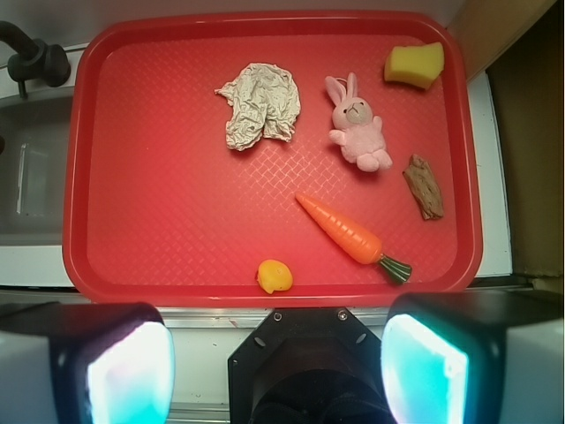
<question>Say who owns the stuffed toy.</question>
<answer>I can't tell from the photo.</answer>
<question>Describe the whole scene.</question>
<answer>A red tray sits on a light surface beside a grey sink, holding a handful of small items. On it are a pink plush bunny, an orange carrot, a yellow sponge-like block, a crumpled piece of pale paper or foil, a brown piece that looks like wood, and a small yellow object. Parts of the gripper show along the bottom of the view.</answer>
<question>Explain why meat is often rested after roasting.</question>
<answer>Resting lets the juices settle back into the meat so fewer run out when it is sliced.</answer>
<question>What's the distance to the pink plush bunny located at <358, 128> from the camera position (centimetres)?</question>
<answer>About 26.8 centimeters</answer>
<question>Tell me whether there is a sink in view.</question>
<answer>Yes, part of a grey sink is visible at the left edge.</answer>
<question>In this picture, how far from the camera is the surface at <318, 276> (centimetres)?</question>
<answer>About 28.0 centimeters</answer>
